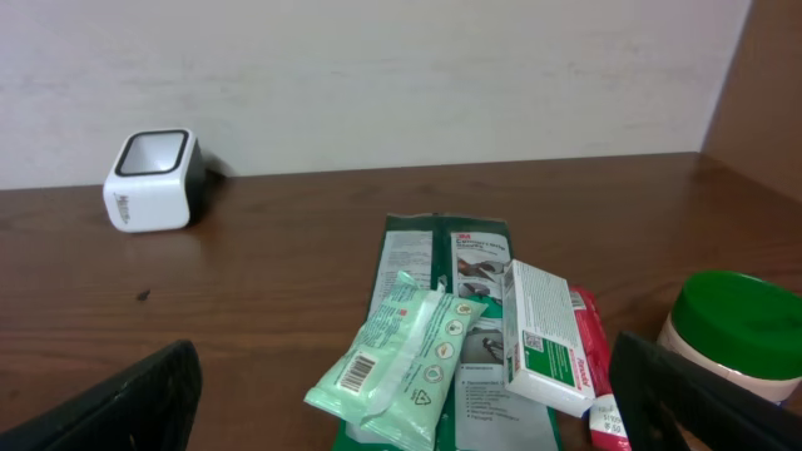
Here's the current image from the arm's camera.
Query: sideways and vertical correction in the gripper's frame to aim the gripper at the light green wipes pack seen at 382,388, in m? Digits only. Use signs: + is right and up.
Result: -0.010, -0.126
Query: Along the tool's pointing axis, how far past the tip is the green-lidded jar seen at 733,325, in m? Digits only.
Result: 0.110
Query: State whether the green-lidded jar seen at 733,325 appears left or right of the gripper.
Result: right
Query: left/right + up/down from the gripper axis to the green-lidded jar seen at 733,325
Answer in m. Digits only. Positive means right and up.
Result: 0.187, -0.074
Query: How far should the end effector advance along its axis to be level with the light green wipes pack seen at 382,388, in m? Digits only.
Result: 0.114
